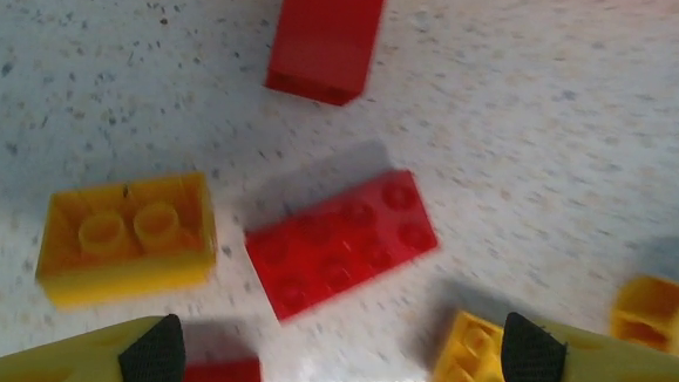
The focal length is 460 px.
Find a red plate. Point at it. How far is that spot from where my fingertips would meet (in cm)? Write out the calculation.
Where the fingertips would meet: pixel (343, 341), depth ≈ 9.3 cm
Red plate: pixel (340, 243), depth ≈ 15.7 cm
Forward = object depth − fingertip depth = 15.7 − 9.3 = 6.4 cm
Right of the fingertips ≈ 0.0 cm
Down from the fingertips ≈ -1.0 cm
Total distance = √(forward² + right² + down²) = √(6.4² + 0.0² + (-1.0)²) = 6.5 cm
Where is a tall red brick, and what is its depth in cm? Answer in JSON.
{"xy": [326, 28], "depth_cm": 14.3}
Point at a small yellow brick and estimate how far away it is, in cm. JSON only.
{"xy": [473, 362], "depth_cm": 17.0}
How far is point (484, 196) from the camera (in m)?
0.189
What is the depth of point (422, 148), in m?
0.183
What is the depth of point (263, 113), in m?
0.170
